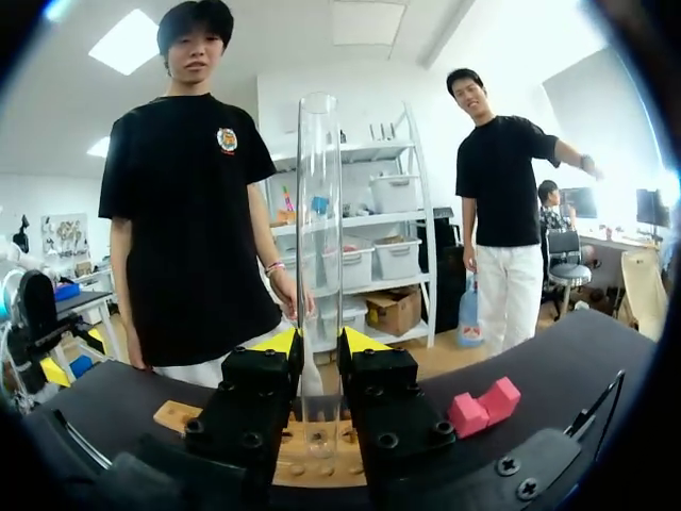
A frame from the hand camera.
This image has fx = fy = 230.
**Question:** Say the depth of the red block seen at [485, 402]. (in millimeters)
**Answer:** Close to 171 millimeters.

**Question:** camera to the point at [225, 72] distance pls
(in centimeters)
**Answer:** Depth: 164 centimeters.

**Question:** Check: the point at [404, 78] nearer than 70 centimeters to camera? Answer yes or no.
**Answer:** no

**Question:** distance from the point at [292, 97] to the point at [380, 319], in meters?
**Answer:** 2.01 meters or so.

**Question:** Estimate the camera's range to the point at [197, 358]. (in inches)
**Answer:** 14 inches from the camera.

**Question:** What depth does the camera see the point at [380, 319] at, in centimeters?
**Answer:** Around 152 centimeters.

